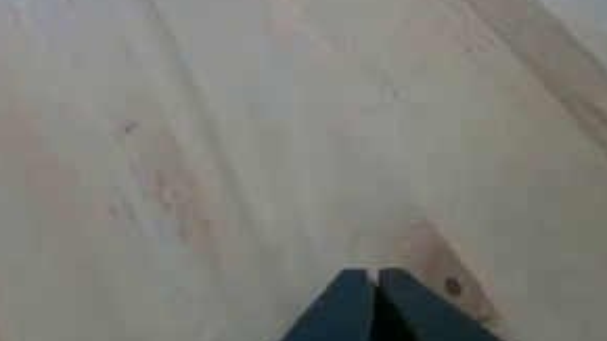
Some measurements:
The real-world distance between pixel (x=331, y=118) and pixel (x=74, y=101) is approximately 44 millimeters.
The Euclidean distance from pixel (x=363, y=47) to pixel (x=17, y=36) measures 61 millimeters.
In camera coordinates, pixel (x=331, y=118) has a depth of 111 millimeters.
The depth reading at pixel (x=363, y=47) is 115 millimeters.
